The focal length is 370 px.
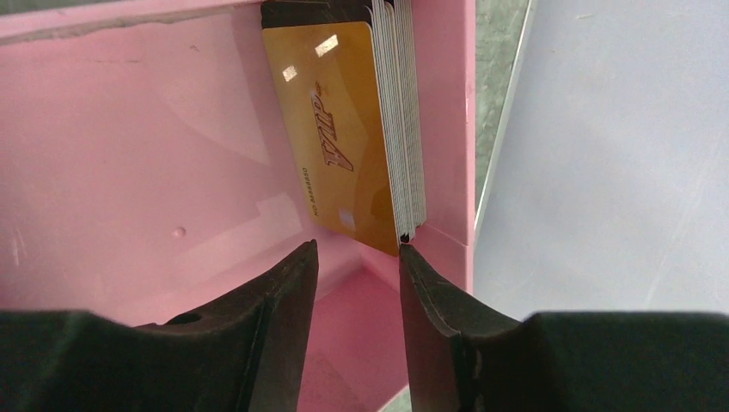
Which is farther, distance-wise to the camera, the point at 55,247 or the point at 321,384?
the point at 321,384

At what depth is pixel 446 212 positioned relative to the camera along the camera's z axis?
0.460ft

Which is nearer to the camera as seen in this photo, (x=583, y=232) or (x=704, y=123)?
(x=704, y=123)

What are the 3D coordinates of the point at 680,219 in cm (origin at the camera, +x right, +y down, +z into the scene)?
(19.4, 0.9, 23.1)

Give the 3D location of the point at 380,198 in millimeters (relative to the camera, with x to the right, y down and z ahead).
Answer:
(3, -2, 139)

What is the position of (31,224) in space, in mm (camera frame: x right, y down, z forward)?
(-106, 6, 115)

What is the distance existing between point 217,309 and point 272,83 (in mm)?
99

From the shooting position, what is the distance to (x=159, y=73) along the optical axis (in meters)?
0.125

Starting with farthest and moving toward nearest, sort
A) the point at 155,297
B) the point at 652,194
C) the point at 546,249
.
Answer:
the point at 546,249, the point at 652,194, the point at 155,297

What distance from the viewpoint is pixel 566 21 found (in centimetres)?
27.1

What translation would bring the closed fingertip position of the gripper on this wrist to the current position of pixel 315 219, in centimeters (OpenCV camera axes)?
(-2.1, -1.1, 3.0)

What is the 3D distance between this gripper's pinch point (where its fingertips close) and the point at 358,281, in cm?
6.8

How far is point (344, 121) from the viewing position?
0.131m

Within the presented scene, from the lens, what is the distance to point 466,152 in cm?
12.3

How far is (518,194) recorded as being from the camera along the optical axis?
31.3 centimetres

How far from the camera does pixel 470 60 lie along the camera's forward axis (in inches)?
4.27

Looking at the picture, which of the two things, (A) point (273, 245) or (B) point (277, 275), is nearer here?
(B) point (277, 275)

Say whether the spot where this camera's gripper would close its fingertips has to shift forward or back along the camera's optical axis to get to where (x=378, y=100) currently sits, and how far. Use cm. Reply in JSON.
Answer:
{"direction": "back", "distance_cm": 3.3}

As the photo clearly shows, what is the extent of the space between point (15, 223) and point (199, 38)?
0.268 ft

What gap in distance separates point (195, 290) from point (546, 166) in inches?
10.29

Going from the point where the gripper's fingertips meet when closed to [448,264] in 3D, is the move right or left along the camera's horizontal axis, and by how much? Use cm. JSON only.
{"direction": "right", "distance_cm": 3.7}

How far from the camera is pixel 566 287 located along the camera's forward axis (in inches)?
11.42

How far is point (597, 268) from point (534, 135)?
11.1 centimetres

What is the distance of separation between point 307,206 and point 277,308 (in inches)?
3.82

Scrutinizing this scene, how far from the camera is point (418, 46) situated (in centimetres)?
11.6

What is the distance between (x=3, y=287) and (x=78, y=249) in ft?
0.070

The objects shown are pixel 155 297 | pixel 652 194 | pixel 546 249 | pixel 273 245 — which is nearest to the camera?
pixel 155 297
